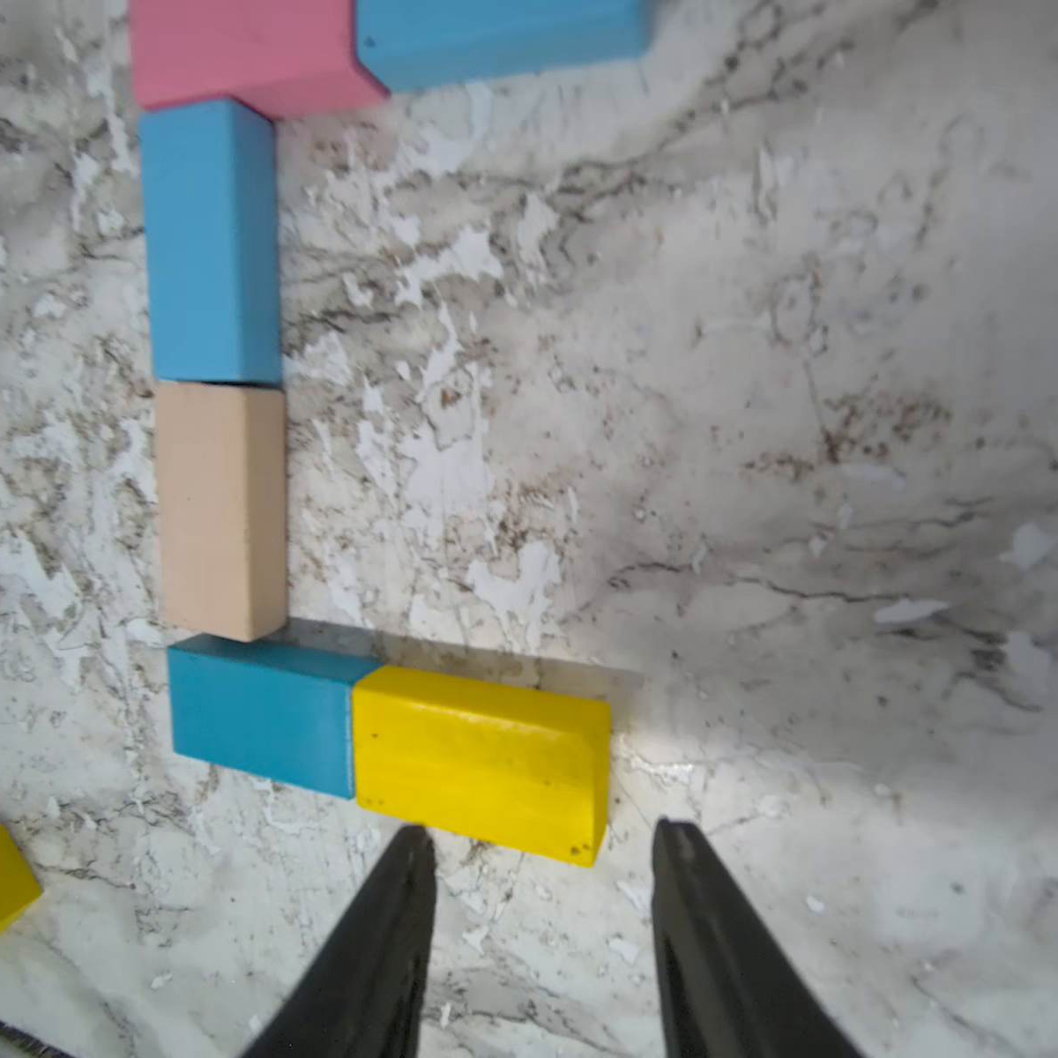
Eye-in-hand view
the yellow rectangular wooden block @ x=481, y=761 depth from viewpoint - 13.2 cm.
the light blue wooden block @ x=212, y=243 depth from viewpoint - 13.8 cm.
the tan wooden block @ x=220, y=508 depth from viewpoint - 14.7 cm.
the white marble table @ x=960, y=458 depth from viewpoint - 10.8 cm.
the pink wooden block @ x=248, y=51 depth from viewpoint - 12.7 cm.
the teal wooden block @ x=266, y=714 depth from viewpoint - 15.1 cm.
